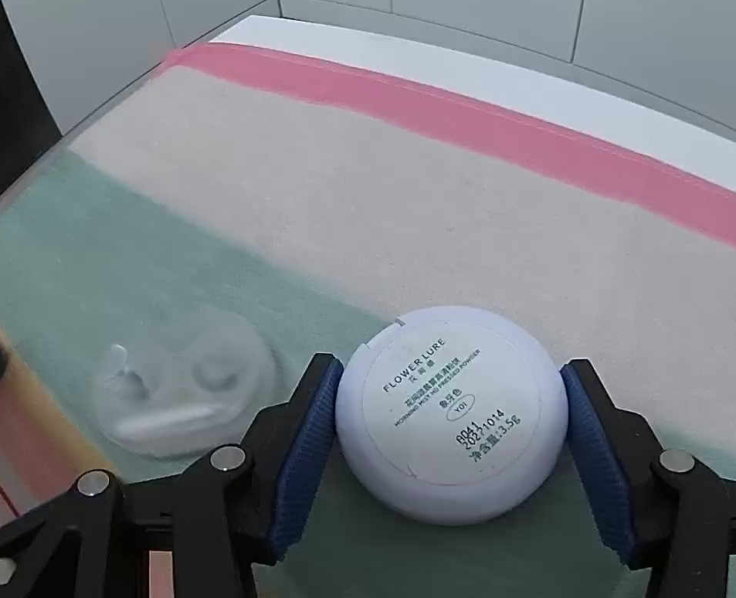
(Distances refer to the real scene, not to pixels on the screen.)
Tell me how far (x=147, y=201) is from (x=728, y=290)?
219 millimetres

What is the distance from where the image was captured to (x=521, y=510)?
0.104 metres

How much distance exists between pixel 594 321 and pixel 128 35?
1.196 metres

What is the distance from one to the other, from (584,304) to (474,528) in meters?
0.073

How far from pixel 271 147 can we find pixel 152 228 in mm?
58

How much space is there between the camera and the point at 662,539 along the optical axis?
0.193 ft

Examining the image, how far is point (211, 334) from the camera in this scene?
0.135 metres

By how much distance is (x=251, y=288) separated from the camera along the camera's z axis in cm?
14.9

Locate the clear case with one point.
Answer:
[186,388]

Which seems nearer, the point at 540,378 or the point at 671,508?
the point at 671,508

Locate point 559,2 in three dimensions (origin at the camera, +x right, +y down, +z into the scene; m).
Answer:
(0.358, -0.576, 0.742)

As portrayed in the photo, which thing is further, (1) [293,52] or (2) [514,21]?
(2) [514,21]

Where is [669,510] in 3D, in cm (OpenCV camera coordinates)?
(4.9, 3.8, 6.3)

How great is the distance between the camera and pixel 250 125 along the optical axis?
19.6cm

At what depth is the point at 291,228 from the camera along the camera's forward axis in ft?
0.527

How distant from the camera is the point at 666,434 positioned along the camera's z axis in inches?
4.18

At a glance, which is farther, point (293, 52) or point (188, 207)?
point (293, 52)

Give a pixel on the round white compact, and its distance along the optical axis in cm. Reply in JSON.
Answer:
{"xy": [449, 415], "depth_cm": 10.4}

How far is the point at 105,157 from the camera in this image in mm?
199
